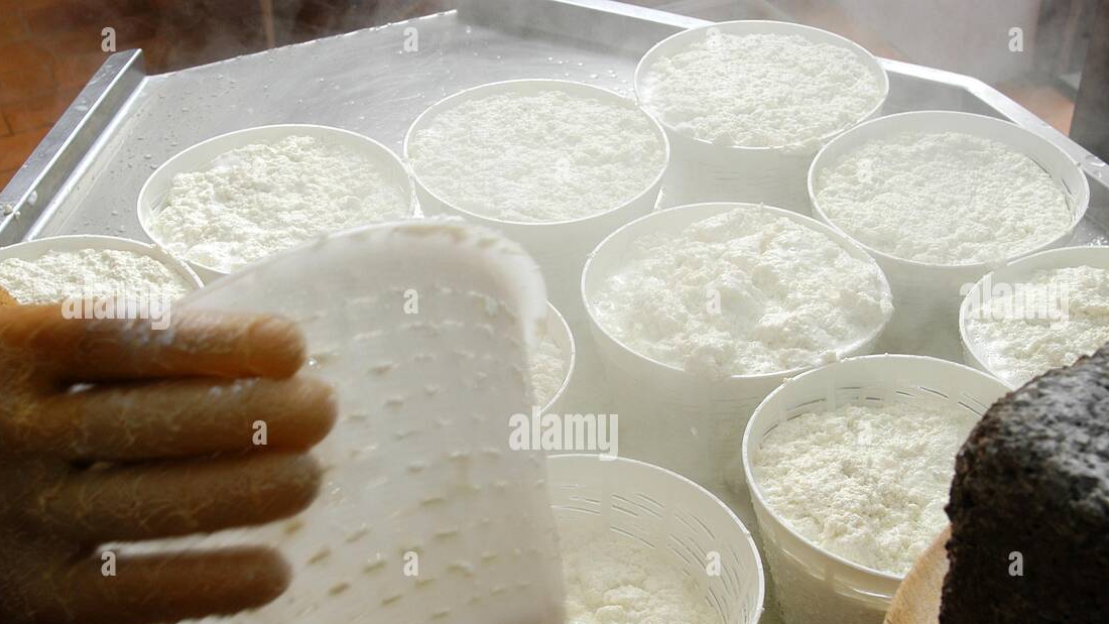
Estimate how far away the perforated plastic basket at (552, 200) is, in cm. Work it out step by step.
Edges: (449, 95), (623, 227)
Physical size ≈ 13.1 cm
Apparent size = √((623 − 449)² + (227 − 95)²) = 218 px
Focal length ≈ 1580 px
Distance = focal length × physical size / apparent size = 1580 × 13.1 / 218 = 94.9 cm
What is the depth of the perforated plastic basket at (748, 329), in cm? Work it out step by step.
Edges: (581, 298), (892, 298)
Physical size ≈ 17.2 cm
Apparent size = 892 − 581 = 311 px
Distance = focal length × physical size / apparent size = 1580 × 17.2 / 311 = 87.4 cm
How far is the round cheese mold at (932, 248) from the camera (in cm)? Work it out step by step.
Edges: (808, 195), (1090, 195)
Physical size ≈ 17.1 cm
Apparent size = 1090 − 808 = 282 px
Distance = focal length × physical size / apparent size = 1580 × 17.1 / 282 = 95.8 cm
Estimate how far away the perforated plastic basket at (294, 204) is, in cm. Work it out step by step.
Edges: (142, 230), (393, 151)
Physical size ≈ 16.9 cm
Apparent size = √((393 − 142)² + (230 − 151)²) = 263 px
Distance = focal length × physical size / apparent size = 1580 × 16.9 / 263 = 101.5 cm
